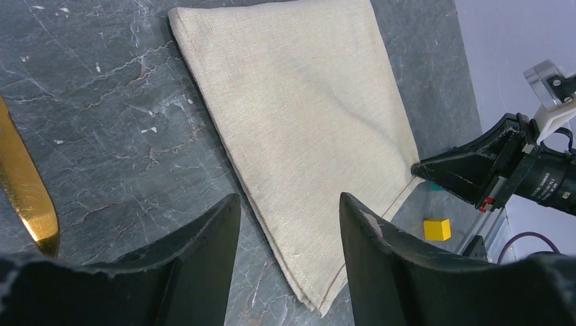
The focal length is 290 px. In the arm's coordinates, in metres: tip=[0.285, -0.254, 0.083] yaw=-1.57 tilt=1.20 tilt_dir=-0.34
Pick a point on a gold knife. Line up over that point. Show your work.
Gold knife: at (20, 181)
Spot straight below the gripper: (220, 206)
Offset right in the image ≈ -0.104 m
Offset up in the image ≈ 0.008 m
Image right, in the arm's axes = (cos(yaw), sin(yaw)) = (cos(-1.57), sin(-1.57)) = (0.001, -1.000)
Image up, in the arm's axes = (-sin(yaw), cos(yaw)) = (1.000, 0.001)
Move = offset right × image right + offset up × image up = -0.104 × (0.001, -1.000) + 0.008 × (1.000, 0.001) = (0.008, 0.104) m
Target = tip + move = (0.285, -0.254) + (0.008, 0.104) = (0.293, -0.150) m
Length of the move = √(0.008² + 0.104²) = 0.104 m
Already lined up (within 0.02 m)? 0.104 ≥ 0.02, so no
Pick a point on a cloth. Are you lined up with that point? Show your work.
Cloth: at (286, 60)
Spot straight below the gripper: (220, 206)
Offset right in the image ≈ 0.056 m
Offset up in the image ≈ 0.129 m
Image right, in the arm's axes = (cos(yaw), sin(yaw)) = (cos(-1.57), sin(-1.57)) = (0.001, -1.000)
Image up, in the arm's axes = (-sin(yaw), cos(yaw)) = (1.000, 0.001)
Move = offset right × image right + offset up × image up = 0.056 × (0.001, -1.000) + 0.129 × (1.000, 0.001) = (0.129, -0.056) m
Target = tip + move = (0.285, -0.254) + (0.129, -0.056) = (0.414, -0.310) m
Length of the move = √(0.129² + (-0.056)²) = 0.141 m
Lined up (within 0.02 m)? 0.141 ≥ 0.02, so no
